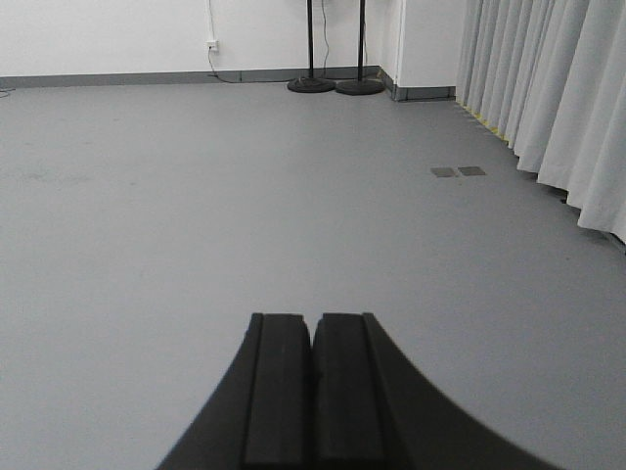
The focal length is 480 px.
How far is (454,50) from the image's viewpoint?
3304 millimetres

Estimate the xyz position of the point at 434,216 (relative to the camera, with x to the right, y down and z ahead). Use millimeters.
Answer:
(495, -6, 1976)

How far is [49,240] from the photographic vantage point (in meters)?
1.886

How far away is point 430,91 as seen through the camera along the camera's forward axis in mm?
3445

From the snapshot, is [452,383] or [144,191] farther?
[144,191]

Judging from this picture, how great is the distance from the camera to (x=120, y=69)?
155.55 inches

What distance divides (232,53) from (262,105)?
79.8cm

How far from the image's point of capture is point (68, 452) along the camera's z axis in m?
1.079

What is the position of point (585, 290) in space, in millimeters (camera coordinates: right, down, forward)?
(848, 225, 1528)

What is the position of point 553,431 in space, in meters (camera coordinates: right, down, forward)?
(0.534, 0.475, 1.092)

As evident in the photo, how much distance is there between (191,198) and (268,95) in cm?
174.3

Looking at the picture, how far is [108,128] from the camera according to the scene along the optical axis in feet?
10.033

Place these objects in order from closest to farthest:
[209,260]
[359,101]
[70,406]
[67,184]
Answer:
[70,406], [209,260], [67,184], [359,101]

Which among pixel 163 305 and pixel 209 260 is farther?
pixel 209 260

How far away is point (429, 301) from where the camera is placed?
1.502m

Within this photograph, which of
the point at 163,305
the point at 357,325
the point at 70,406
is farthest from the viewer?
the point at 163,305

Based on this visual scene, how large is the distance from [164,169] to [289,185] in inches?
26.60

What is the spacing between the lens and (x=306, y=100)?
11.579ft

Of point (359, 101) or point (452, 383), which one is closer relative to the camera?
point (452, 383)

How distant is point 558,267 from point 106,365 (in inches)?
56.27

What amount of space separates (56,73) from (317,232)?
3179 millimetres

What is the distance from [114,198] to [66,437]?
1.270 meters

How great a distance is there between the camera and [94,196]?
2.217 m
